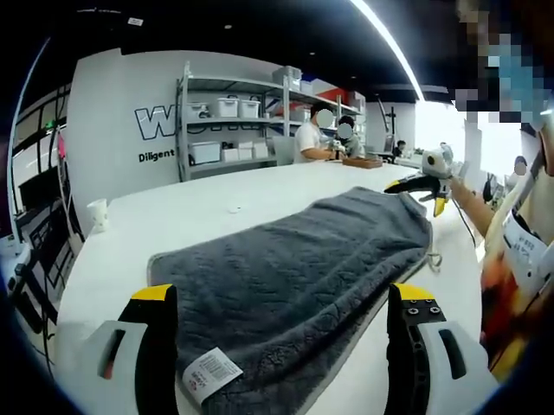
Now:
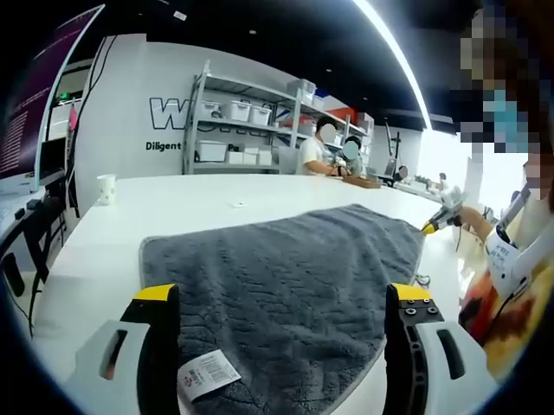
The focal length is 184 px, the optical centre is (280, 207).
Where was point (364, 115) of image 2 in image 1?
[355, 93]
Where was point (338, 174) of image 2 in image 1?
[336, 157]
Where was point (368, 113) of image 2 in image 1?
[358, 91]
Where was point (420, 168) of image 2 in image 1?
[417, 140]
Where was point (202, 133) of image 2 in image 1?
[193, 136]
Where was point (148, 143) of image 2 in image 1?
[141, 155]
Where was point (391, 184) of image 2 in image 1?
[392, 160]
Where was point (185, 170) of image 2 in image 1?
[182, 176]
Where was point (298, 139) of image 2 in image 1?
[291, 127]
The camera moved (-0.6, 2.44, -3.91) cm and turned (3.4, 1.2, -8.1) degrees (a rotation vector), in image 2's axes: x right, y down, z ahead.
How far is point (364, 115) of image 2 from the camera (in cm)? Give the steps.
Same point in image 1: (355, 93)
Lens distortion: too large to triangulate
Depth: about 467.5 cm
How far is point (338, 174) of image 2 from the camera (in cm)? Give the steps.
Same point in image 1: (336, 157)
Lens distortion: small
Without the rotation = (336, 157) rotated by (-3.4, -1.2, 8.1) degrees = (337, 177)
Parallax in y = 177 - 174 = 3 px, too small to triangulate
Depth: about 174.6 cm
